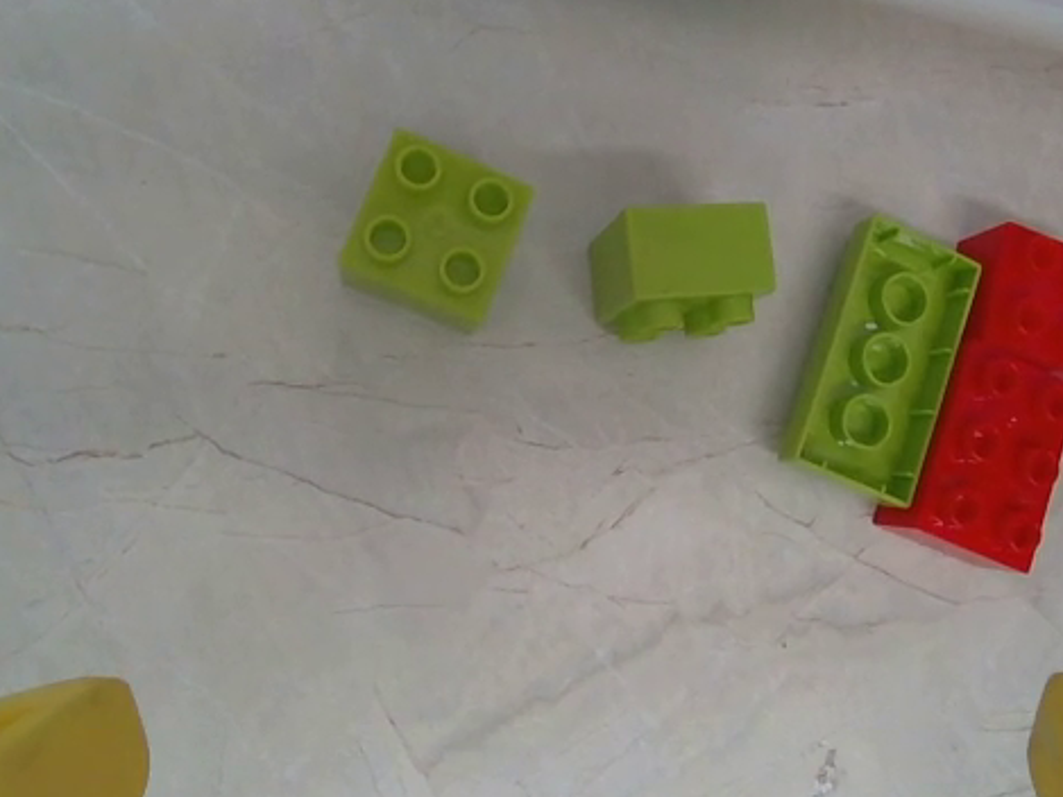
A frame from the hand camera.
Query: Moving the square lime brick at (438, 229) only sideways to close the gap with the tipped lime brick at (683, 268), does it go left or right?
Result: Right
Query: Moving from the square lime brick at (438, 229) to the tipped lime brick at (683, 268), does the horizontal pixel coordinate increase?
Result: Yes
Query: If you were moving the long lime brick at (882, 358) instead, would you move it left or right, as the camera sees it, to put it dead centre?
Result: Left
Query: If the image were flipped top to bottom before planning, on which side, left or right, would the long red brick at (1000, 397) appear?
Result: Right
